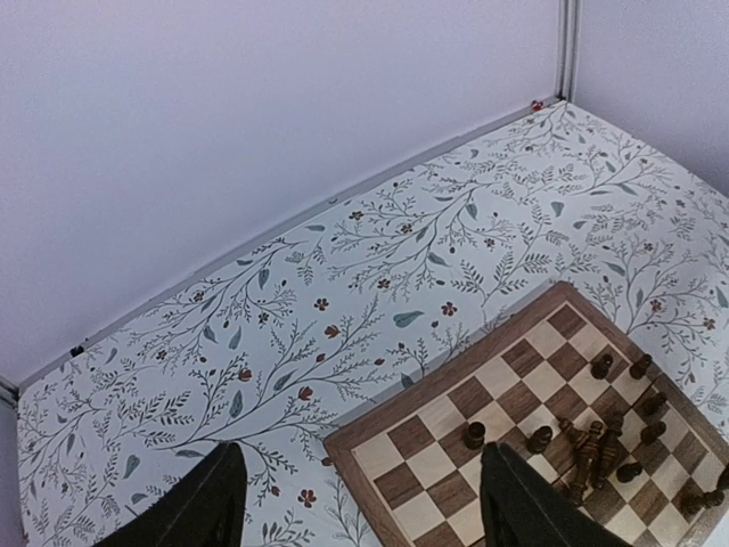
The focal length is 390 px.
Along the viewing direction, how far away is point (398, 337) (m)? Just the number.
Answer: 0.393
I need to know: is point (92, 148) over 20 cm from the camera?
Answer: yes
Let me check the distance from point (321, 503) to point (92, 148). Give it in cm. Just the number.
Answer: 44.3
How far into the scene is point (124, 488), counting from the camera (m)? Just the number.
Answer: 0.322
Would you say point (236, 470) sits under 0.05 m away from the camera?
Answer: no
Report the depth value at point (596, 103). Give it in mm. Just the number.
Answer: 638
